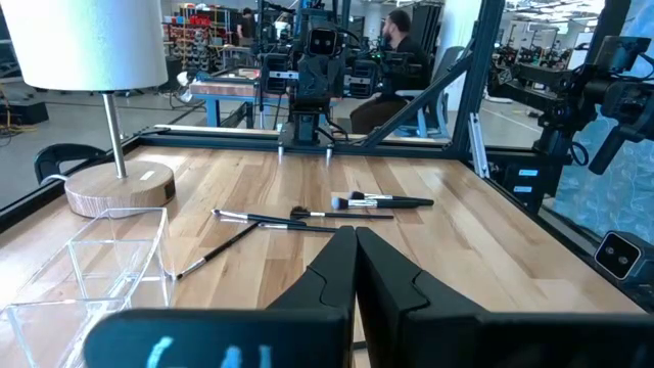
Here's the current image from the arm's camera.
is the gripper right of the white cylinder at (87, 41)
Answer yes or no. yes
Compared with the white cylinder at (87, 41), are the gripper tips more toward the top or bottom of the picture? Bottom.
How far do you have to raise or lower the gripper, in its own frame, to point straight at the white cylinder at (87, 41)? Up: 0.08 metres.
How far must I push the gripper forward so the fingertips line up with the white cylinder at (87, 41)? Approx. 0.30 metres.
